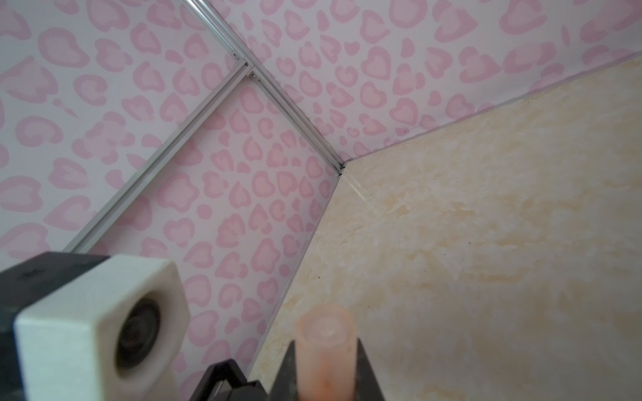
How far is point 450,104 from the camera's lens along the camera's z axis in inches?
23.75

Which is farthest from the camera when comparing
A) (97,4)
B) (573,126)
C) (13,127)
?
(97,4)

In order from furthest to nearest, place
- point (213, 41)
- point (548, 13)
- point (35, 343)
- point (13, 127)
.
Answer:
1. point (213, 41)
2. point (13, 127)
3. point (548, 13)
4. point (35, 343)

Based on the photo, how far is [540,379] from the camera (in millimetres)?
257

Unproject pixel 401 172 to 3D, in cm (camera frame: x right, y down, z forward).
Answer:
(18.9, -6.2, 62.2)

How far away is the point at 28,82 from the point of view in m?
0.477

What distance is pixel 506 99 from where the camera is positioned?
537mm

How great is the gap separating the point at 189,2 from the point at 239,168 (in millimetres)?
395

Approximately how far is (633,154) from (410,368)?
0.370 meters

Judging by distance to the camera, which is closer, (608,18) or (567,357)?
(567,357)

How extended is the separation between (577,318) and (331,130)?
0.684 metres

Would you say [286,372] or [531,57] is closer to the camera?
[286,372]

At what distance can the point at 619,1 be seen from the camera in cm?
38.7

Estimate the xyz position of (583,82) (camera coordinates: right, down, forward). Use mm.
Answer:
(424, -178, 427)

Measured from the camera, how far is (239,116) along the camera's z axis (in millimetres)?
719

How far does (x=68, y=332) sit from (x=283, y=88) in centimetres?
79.6

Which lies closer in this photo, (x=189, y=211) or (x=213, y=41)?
(x=189, y=211)

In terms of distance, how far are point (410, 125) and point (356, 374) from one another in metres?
0.695

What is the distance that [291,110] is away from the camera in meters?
0.800

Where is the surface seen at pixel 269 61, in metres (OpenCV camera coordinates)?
(-0.142, -0.358, 0.732)

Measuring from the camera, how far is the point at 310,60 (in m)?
0.676

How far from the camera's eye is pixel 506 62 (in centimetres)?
49.9

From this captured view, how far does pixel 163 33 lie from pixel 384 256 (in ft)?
2.250
